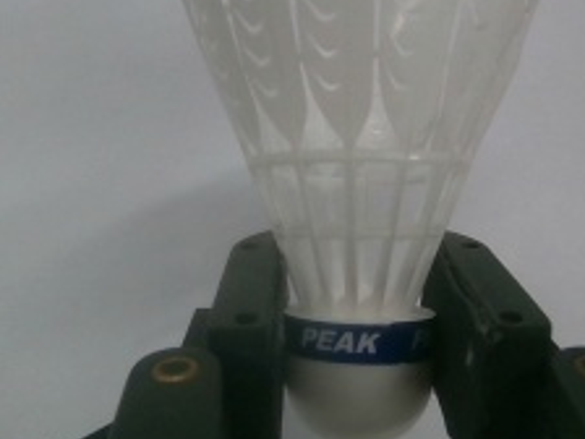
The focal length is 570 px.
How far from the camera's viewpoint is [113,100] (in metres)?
0.167

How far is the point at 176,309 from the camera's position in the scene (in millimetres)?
152

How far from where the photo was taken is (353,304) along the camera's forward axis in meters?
0.087

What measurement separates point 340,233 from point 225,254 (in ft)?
0.273

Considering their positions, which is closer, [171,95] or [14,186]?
[14,186]

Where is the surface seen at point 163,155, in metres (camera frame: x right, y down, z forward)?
(-0.037, -0.018, 0.166)

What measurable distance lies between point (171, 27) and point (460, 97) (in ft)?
0.422

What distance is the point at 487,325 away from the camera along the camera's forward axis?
0.249 ft

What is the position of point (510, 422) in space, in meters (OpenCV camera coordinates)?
(0.030, 0.028, 0.075)

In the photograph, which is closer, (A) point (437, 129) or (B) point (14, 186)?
(A) point (437, 129)

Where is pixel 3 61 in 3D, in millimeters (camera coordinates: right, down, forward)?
(-81, -44, 161)

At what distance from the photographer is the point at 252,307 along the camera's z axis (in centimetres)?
8.0

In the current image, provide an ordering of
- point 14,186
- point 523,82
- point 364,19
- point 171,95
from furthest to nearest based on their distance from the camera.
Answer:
point 523,82, point 171,95, point 14,186, point 364,19

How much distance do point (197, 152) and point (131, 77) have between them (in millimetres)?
30

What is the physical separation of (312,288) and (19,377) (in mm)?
88

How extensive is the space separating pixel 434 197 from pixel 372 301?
0.061ft

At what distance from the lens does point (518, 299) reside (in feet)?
0.264

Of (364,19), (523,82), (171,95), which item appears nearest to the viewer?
(364,19)

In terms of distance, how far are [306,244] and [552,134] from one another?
0.537 feet

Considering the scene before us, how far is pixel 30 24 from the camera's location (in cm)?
16.7

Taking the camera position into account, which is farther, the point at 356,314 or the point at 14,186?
the point at 14,186

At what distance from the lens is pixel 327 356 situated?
0.085 metres

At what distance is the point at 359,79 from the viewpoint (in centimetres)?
7.2
